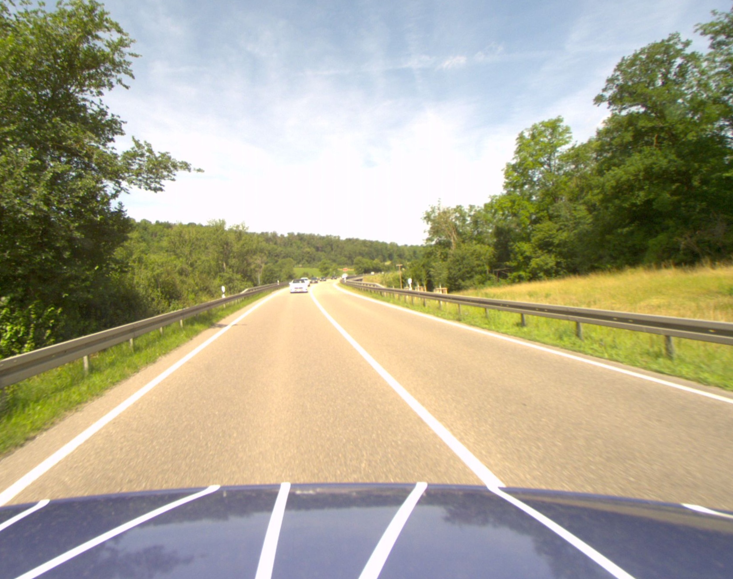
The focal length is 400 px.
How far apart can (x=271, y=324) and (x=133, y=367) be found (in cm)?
735

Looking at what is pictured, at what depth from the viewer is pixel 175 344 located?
945 cm

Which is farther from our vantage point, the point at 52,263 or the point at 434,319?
the point at 434,319

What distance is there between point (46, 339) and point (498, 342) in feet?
35.4

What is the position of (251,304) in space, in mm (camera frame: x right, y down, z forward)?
(-7437, 992, 24660)

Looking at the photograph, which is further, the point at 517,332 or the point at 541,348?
the point at 517,332

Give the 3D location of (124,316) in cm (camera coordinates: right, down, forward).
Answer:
(-993, 114, 1489)

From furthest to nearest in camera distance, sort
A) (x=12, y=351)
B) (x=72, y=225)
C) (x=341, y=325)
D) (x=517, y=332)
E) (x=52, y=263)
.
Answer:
(x=341, y=325), (x=517, y=332), (x=72, y=225), (x=52, y=263), (x=12, y=351)

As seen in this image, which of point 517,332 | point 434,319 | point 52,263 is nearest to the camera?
point 52,263

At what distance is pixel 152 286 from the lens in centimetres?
2021

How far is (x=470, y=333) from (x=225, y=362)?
714cm

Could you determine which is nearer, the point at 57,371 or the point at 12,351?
the point at 57,371

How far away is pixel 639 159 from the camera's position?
1541 inches

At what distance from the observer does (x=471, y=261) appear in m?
68.3

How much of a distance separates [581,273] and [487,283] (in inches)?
520

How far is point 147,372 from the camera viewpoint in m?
6.90

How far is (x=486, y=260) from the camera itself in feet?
230

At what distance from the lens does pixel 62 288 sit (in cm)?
849

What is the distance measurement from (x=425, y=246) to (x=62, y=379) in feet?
254

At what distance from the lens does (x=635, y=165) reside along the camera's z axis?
3903 centimetres

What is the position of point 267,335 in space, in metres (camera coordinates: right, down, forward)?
(-2.98, 1.36, 11.43)

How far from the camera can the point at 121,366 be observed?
22.4 feet

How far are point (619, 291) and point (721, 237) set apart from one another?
41.1 ft
